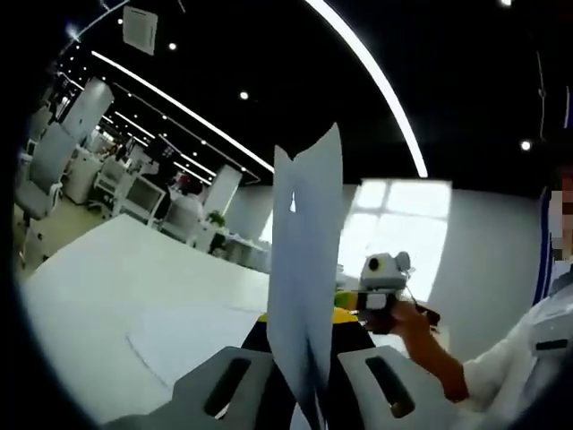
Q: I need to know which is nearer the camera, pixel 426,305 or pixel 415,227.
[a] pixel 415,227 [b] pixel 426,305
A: [b] pixel 426,305
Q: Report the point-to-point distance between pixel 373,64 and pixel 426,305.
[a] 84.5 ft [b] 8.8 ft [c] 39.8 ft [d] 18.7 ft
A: [b] 8.8 ft
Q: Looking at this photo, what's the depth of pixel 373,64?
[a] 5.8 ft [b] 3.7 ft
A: [b] 3.7 ft
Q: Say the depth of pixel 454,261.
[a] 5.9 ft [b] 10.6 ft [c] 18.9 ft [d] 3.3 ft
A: [a] 5.9 ft
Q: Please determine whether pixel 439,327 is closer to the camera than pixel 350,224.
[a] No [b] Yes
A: [b] Yes
